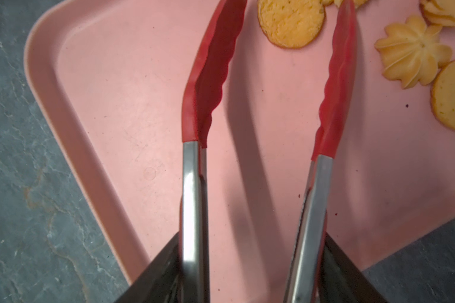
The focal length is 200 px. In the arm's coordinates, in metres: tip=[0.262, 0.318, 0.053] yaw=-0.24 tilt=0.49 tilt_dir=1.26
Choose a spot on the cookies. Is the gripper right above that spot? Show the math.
Cookies: pixel (291, 12)
Spot straight below the gripper: (251, 216)
Gap right in the image ≈ 0.025 m
Gap up in the image ≈ 0.121 m
Image right, in the arm's axes = (cos(yaw), sin(yaw)) = (cos(-0.24), sin(-0.24)) = (0.971, -0.238)
Image up, in the arm's axes = (-sin(yaw), cos(yaw)) = (0.238, 0.971)
Move = gap right * image right + gap up * image up = 0.025 * (0.971, -0.238) + 0.121 * (0.238, 0.971) = (0.053, 0.112) m
New position = tip + move = (0.262, 0.318) + (0.053, 0.112) = (0.315, 0.430) m
Distance to move = sqrt(0.053^2 + 0.112^2) = 0.124 m
Lined up (within 0.02 m)? 0.124 >= 0.02, so no
